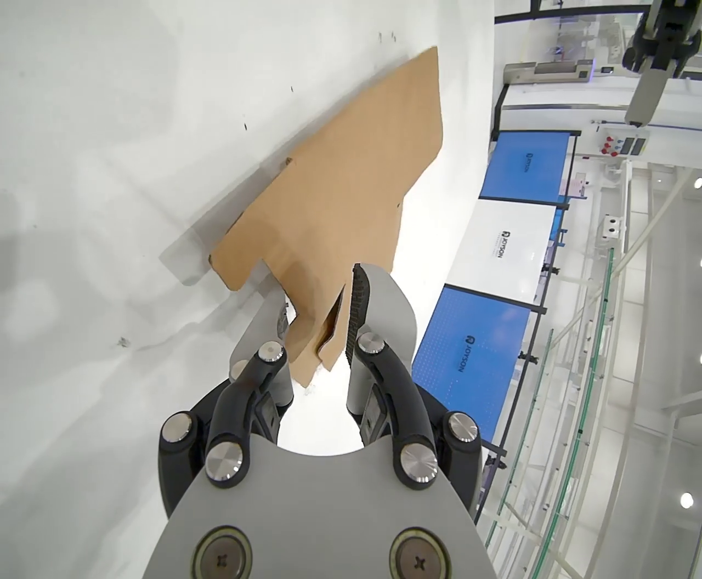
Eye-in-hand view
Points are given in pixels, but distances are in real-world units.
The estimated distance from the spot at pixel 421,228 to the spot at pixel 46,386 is 32 cm.
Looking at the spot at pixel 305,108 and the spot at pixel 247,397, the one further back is the spot at pixel 305,108.
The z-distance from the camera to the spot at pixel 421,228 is 31 cm.
